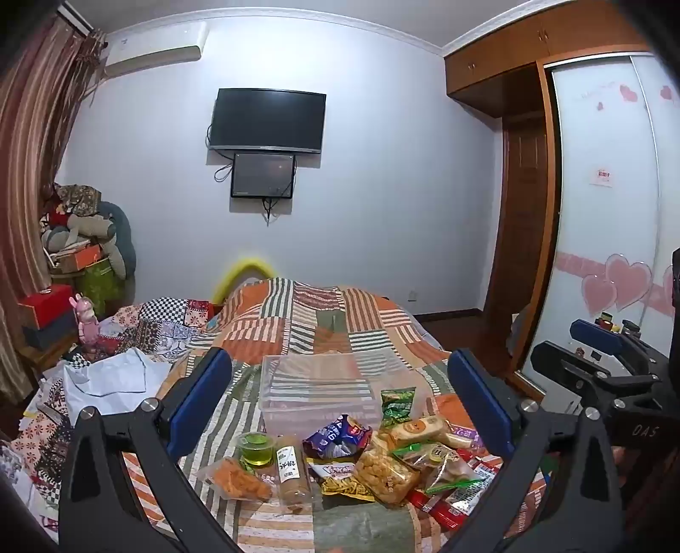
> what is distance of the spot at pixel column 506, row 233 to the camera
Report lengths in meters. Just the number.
2.001
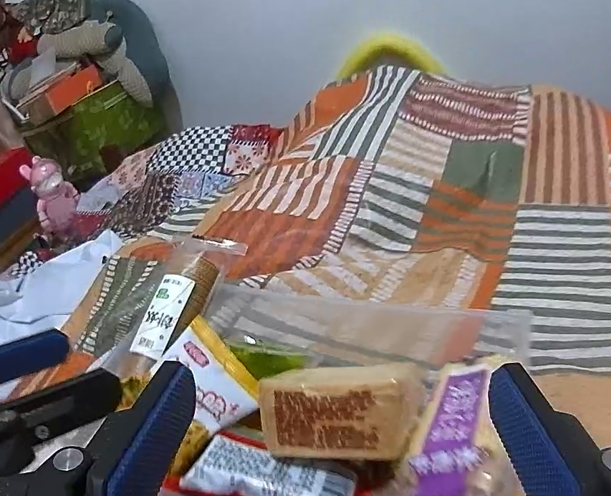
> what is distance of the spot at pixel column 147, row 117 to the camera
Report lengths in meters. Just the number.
1.654
